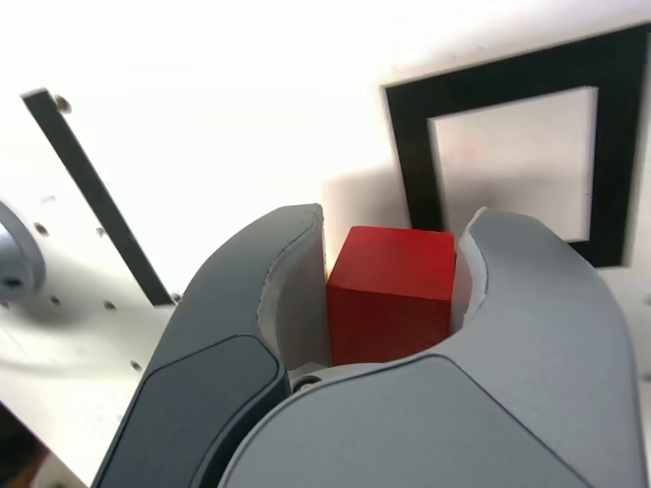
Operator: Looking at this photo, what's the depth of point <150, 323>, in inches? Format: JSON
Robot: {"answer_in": 11.7}
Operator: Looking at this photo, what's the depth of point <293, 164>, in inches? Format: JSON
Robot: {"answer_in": 7.8}
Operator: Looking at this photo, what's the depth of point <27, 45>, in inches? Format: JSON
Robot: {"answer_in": 7.8}
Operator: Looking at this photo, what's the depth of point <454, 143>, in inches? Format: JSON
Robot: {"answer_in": 6.9}
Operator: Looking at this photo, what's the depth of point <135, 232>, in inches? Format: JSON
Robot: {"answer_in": 9.8}
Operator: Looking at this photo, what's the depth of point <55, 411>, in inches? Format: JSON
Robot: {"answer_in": 16.3}
